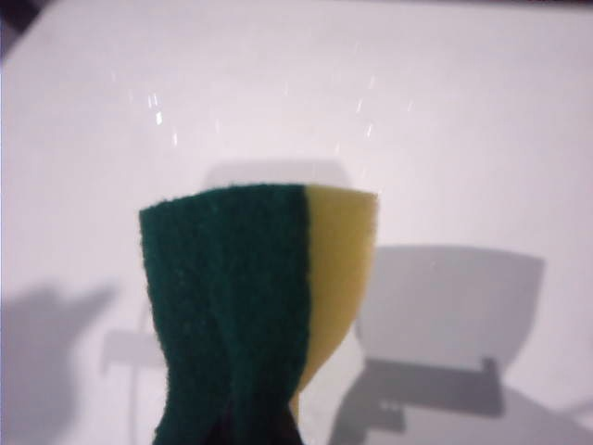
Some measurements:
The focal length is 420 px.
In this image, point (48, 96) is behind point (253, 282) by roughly 27.7 centimetres.
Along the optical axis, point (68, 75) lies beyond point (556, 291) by 17.9 centimetres.
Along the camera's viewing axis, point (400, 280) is 19.5 centimetres out.
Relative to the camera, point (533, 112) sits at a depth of 21.6 centimetres.
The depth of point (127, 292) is 23.6 centimetres.
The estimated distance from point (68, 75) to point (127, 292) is 22.3 centimetres.
